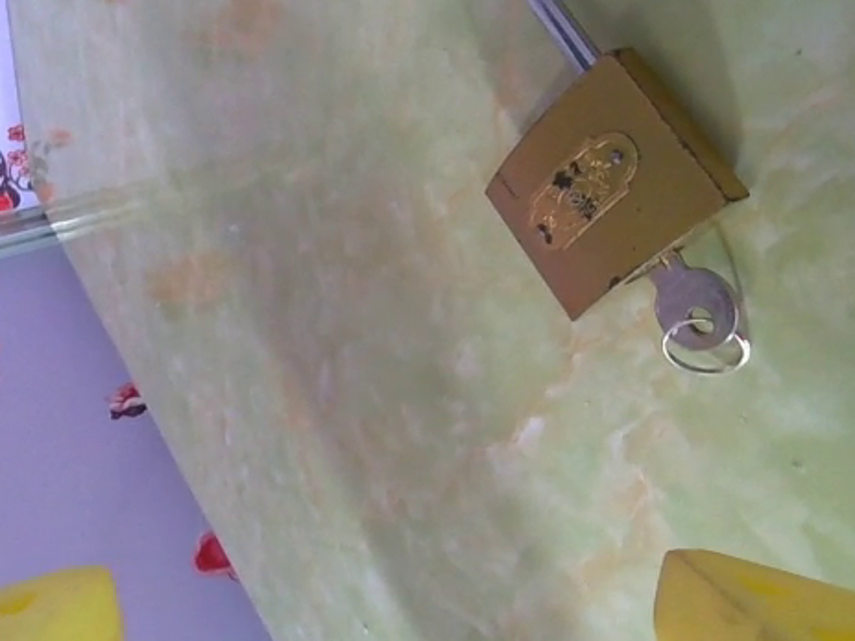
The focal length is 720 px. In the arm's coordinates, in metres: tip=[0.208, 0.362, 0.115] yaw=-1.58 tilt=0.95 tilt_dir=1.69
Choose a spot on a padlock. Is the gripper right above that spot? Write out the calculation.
Padlock: pixel (615, 174)
Spot straight below the gripper: (794, 334)
Error right in the image ~ -0.035 m
Error up in the image ~ 0.028 m
Image right, in the arm's axes = (cos(yaw), sin(yaw)) = (cos(-1.58), sin(-1.58)) = (-0.009, -1.000)
Image up, in the arm's axes = (-sin(yaw), cos(yaw)) = (1.000, -0.009)
Move = error right * image right + error up * image up = -0.035 * (-0.009, -1.000) + 0.028 * (1.000, -0.009) = (0.028, 0.035) m
Goal = tip + move = (0.208, 0.362) + (0.028, 0.035) = (0.236, 0.397) m
Length of the move = sqrt(0.028**2 + 0.035**2) = 0.045 m
Lined up (within 0.02 m)? 0.045 >= 0.02, so no
